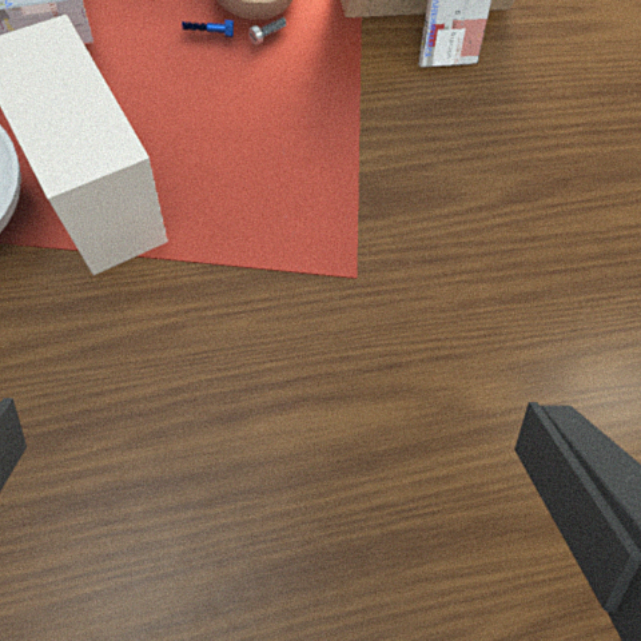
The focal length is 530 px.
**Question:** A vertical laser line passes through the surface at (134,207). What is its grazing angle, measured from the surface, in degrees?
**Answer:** 0 deg

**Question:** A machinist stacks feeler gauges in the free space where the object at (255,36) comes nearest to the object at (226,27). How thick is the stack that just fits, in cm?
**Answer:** 1 centimeter

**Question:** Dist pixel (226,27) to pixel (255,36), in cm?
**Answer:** 2 centimeters

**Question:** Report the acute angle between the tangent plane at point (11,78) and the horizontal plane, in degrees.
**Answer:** 0 deg

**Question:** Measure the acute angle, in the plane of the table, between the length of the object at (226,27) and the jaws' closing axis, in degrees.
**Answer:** 2 deg

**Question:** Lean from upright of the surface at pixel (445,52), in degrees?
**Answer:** 31 deg

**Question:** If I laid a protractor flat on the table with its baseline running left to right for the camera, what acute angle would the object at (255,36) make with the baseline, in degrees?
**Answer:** 38 deg

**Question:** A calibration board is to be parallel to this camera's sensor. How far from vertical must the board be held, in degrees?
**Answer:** 69 deg

